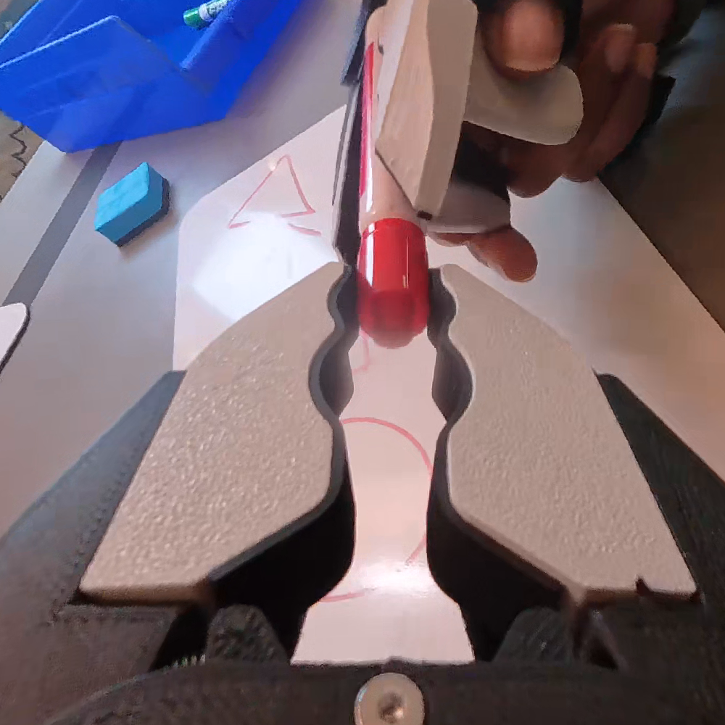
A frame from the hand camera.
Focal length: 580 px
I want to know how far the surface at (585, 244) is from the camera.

0.222 meters

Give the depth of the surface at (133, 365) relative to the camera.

0.344 meters

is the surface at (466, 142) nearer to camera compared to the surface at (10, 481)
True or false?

True

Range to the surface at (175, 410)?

0.089 meters

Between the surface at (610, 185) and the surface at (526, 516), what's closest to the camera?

The surface at (526, 516)

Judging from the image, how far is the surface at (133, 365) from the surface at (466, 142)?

0.238 meters

